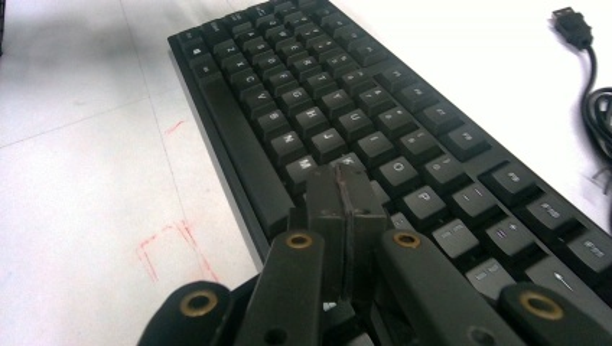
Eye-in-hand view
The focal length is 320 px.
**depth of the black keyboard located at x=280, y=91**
18.7 cm

